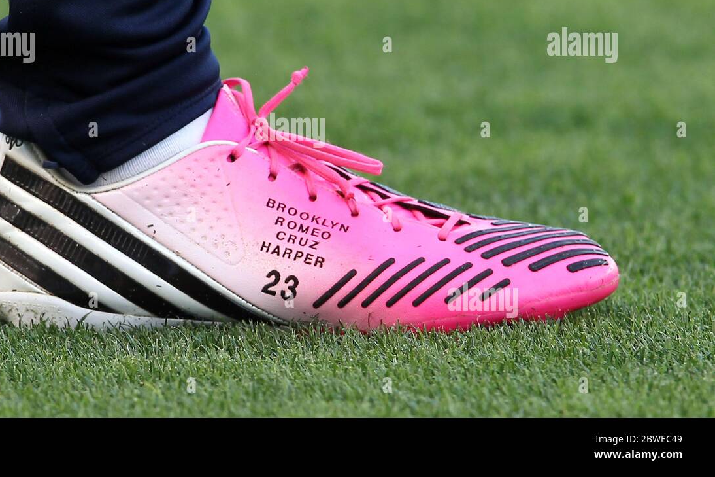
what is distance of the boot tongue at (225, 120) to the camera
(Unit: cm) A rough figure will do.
around 76 cm
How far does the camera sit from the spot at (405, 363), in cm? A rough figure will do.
around 70 cm
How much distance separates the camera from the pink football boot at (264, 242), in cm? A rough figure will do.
around 75 cm
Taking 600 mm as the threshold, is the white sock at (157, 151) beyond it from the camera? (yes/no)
yes
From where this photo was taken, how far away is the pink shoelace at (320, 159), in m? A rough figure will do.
around 0.77 m
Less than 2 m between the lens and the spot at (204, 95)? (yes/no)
yes
